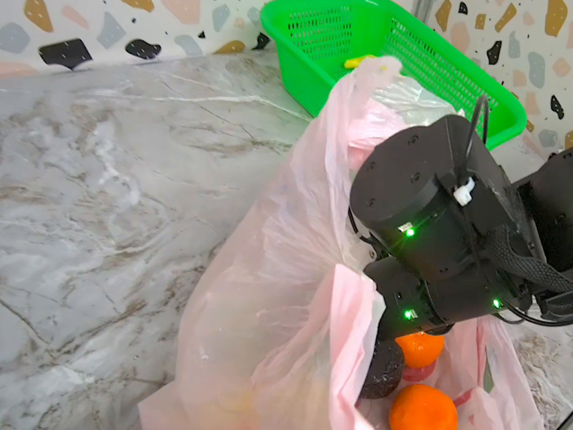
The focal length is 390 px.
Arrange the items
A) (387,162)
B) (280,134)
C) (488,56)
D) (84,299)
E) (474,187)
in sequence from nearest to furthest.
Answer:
(474,187) → (387,162) → (84,299) → (280,134) → (488,56)

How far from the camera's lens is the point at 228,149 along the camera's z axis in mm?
579

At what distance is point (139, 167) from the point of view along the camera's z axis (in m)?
0.542

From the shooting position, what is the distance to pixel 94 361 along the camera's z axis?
1.243ft

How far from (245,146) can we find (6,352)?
335 millimetres

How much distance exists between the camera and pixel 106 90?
0.633 metres

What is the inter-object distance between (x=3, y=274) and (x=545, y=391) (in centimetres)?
56.1

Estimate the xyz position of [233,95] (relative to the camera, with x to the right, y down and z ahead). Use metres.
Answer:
(-0.069, -0.160, 0.659)

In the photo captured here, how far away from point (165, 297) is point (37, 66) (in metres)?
0.409

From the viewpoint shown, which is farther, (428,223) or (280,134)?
(280,134)

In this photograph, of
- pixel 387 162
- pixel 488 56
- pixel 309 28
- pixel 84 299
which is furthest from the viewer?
pixel 488 56

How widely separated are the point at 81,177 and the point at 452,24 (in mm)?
745

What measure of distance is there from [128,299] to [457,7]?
80.3 cm

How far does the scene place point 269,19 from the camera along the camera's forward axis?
2.015 feet

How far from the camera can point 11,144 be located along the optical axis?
1.798ft

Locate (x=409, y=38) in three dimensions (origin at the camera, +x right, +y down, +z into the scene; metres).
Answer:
(0.216, -0.277, 0.692)

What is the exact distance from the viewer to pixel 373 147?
0.232m

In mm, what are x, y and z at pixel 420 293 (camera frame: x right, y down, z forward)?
(85, 46, 231)

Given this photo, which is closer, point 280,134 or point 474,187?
point 474,187

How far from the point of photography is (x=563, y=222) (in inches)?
7.23

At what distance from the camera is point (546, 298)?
184 mm

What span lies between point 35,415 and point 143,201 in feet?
0.758
